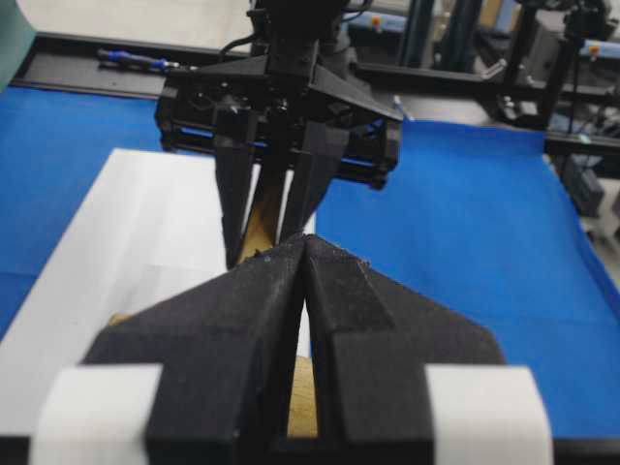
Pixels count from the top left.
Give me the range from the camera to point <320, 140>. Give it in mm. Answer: I'd estimate 325 mm.
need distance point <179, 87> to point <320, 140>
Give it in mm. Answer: It comes to 81 mm.
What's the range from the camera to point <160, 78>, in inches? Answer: It's 33.2 in away.
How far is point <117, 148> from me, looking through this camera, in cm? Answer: It's 68.3 cm away.
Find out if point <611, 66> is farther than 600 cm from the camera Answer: No.
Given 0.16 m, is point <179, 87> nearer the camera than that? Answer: No.
